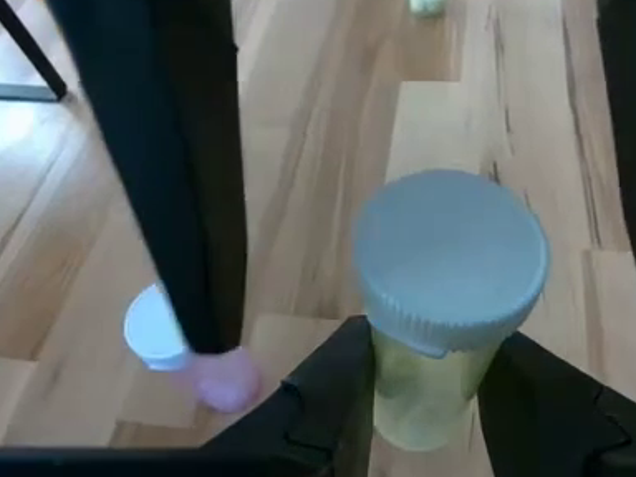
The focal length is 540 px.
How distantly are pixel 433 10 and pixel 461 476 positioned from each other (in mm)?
257

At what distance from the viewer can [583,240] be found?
0.215 m

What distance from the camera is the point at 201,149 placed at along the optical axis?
0.219 ft

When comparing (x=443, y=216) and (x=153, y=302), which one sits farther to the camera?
(x=153, y=302)

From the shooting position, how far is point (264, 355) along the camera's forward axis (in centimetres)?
21.5

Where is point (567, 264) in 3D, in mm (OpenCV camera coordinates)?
(103, 11, 211)

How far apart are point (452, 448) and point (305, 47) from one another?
23.6 centimetres

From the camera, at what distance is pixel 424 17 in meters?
0.315

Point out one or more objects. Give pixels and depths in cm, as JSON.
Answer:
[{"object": "yellowish medicine bottle", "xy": [434, 322], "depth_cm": 6.3}]

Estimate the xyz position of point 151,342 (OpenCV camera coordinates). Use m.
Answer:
(-0.047, 0.030, 0.159)

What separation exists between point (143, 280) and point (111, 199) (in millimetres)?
54

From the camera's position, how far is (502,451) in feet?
0.276

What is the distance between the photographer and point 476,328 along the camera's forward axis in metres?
0.063

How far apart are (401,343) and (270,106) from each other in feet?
0.778

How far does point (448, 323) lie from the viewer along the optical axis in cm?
6.3

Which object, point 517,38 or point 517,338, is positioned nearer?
point 517,338

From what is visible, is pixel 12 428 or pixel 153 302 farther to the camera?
pixel 12 428

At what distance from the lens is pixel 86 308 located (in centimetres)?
24.3
